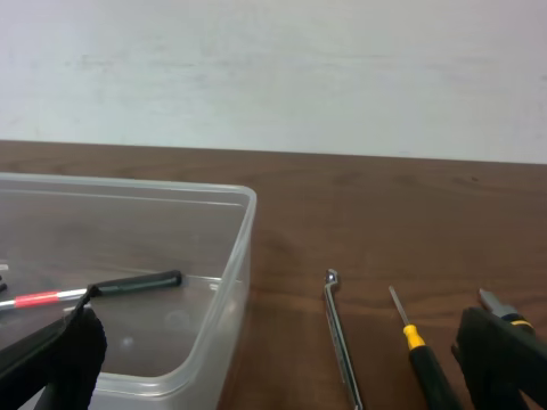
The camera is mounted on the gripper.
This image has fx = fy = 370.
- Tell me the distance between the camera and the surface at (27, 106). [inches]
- 25.6in.
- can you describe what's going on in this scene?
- a clear plastic bin sits on a brown wood-look surface with a black-handled tool inside it. to the right of the bin are a metal wrench, a black and yellow screwdriver, and another tool partly hidden by a black gripper finger. there's a plain pale wall behind it all.
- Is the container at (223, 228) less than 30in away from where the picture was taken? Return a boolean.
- True
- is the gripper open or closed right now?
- it's open, with its two black fingers spread wide apart.
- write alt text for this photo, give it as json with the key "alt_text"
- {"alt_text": "hand tools on a brown wood-look surface beside a clear plastic bin, with black gripper fingers at the left and right edges"}
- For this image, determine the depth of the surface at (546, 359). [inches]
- 2.7in.
